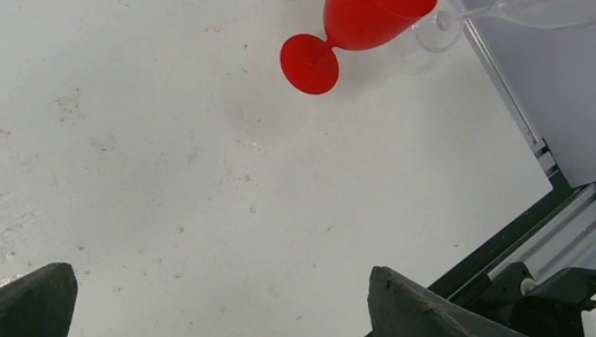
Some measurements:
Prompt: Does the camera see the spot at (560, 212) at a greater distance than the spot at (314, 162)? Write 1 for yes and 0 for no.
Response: 1

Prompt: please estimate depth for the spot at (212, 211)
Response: 49.0 cm

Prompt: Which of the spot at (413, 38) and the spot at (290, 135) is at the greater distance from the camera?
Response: the spot at (413, 38)

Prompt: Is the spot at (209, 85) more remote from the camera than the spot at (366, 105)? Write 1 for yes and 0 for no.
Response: 0

